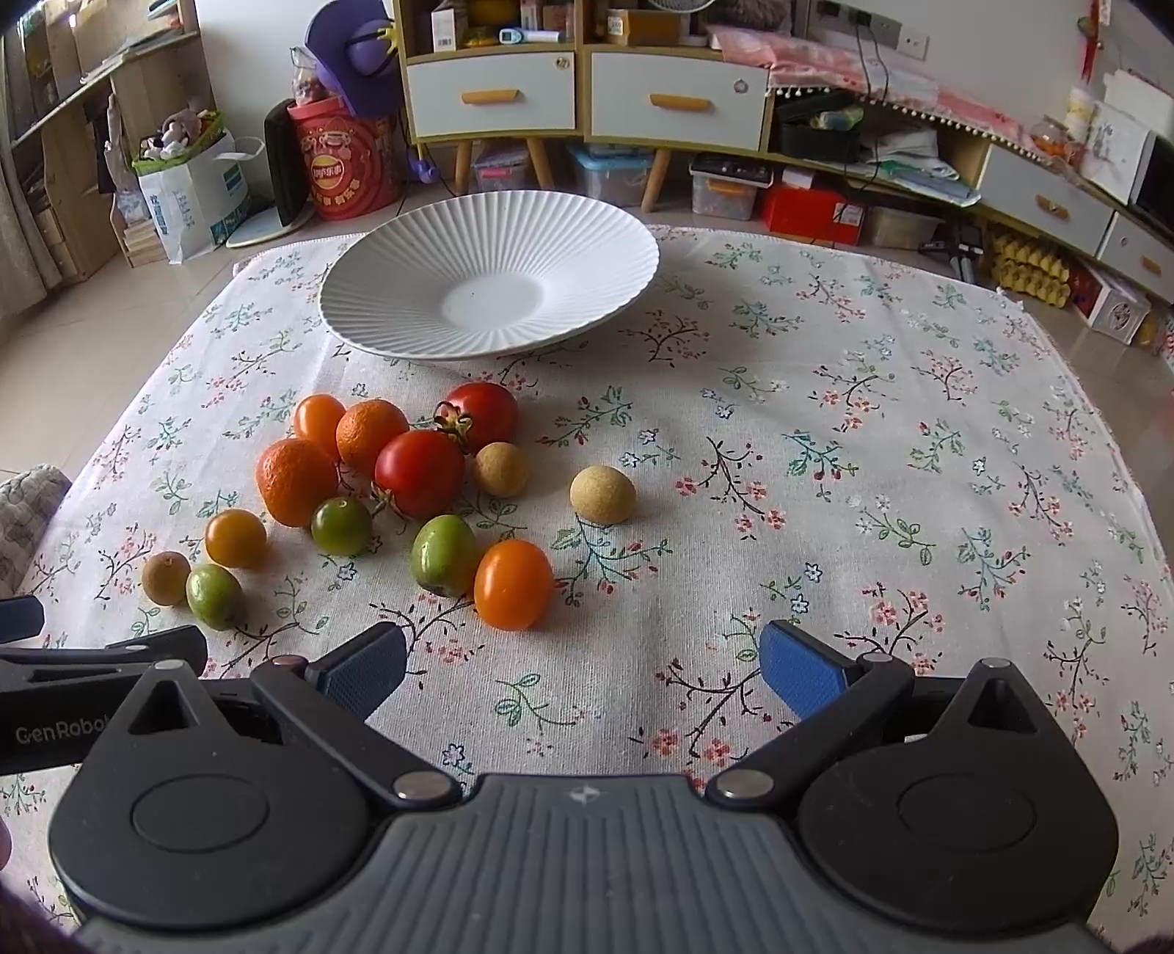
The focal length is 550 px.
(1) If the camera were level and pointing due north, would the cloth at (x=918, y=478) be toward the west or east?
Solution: east
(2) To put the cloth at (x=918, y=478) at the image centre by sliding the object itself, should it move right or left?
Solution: left
